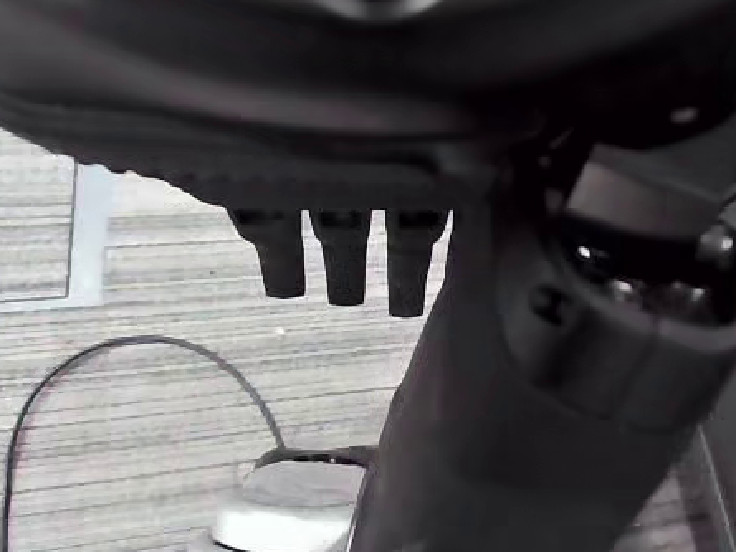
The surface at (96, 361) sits 0.605m from the camera.
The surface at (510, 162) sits 0.061m from the camera.
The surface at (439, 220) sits 0.102m from the camera.
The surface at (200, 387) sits 0.606m from the camera.
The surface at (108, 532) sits 0.543m from the camera.
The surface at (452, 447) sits 0.079m from the camera.
